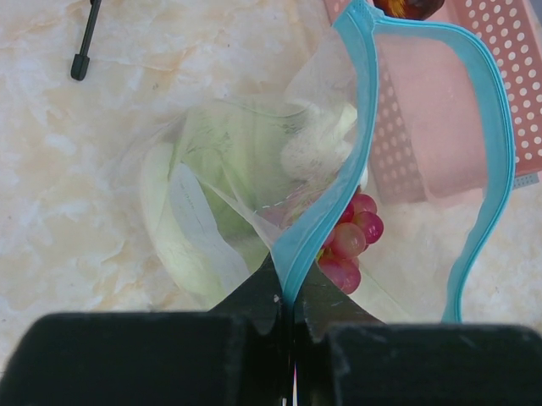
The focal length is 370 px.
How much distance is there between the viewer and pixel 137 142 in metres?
0.340

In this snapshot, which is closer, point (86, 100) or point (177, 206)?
point (177, 206)

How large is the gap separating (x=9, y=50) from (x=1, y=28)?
0.067 ft

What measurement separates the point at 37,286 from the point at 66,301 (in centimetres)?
2.5

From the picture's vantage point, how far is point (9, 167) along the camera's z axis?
1.016 ft

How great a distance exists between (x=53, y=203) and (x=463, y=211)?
1.397 ft

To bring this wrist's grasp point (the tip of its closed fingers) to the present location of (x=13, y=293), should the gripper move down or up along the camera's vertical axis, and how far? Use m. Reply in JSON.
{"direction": "down", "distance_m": 0.053}

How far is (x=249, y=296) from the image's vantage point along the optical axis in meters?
0.088

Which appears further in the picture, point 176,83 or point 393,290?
point 393,290

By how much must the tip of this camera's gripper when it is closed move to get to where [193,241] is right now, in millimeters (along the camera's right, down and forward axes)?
(-73, 13, 161)

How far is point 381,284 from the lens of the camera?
0.386 m

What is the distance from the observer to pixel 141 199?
0.333m

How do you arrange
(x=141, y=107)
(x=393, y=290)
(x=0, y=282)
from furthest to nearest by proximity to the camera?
(x=393, y=290), (x=141, y=107), (x=0, y=282)

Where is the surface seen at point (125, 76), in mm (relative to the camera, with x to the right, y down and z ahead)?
(-134, -117, 345)

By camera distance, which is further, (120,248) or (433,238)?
(433,238)

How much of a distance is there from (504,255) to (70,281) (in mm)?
471

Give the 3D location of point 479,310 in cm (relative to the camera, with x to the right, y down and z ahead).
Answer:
(24.6, 12.7, 41.4)

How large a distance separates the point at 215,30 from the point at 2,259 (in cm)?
28.2

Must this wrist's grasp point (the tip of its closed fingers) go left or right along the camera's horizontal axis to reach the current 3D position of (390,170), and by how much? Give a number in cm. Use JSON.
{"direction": "right", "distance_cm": 11.8}

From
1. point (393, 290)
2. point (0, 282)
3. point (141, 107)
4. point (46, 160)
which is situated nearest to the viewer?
point (0, 282)

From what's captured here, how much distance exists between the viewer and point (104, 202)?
325mm

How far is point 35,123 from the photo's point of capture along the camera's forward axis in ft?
1.049

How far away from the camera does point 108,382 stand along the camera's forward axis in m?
0.031

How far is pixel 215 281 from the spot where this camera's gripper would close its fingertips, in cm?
17.3

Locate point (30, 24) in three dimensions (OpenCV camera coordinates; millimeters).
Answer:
(-211, -157, 330)

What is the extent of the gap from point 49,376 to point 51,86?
0.361m

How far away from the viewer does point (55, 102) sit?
326 millimetres
